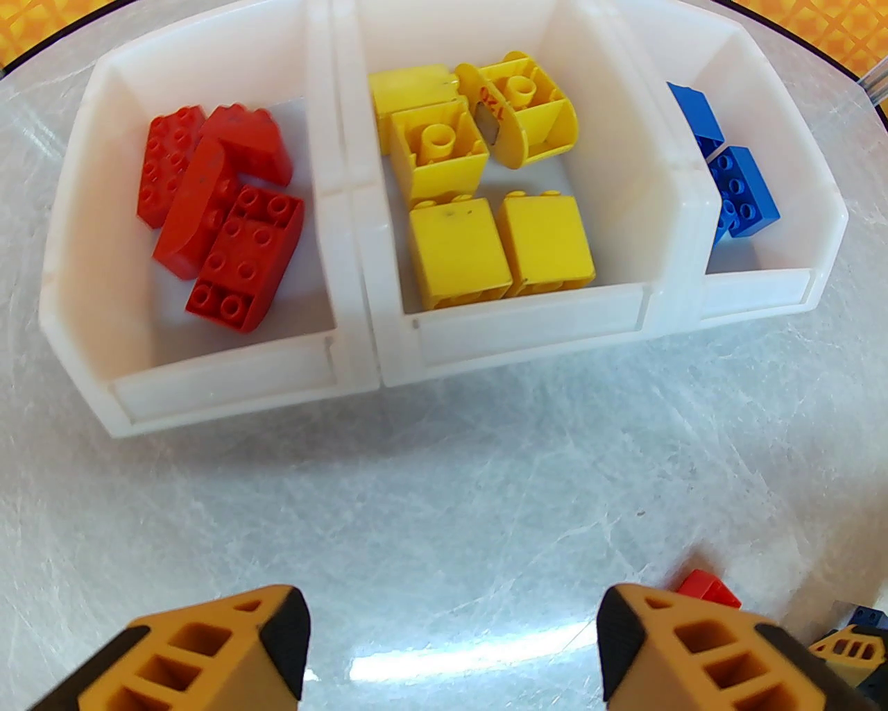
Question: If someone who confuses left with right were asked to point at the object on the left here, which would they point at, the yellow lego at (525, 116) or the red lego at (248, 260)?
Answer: the yellow lego

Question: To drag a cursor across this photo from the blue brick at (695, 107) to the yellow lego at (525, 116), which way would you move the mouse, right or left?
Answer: left

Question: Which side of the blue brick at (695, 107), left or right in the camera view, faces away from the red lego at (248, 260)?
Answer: right

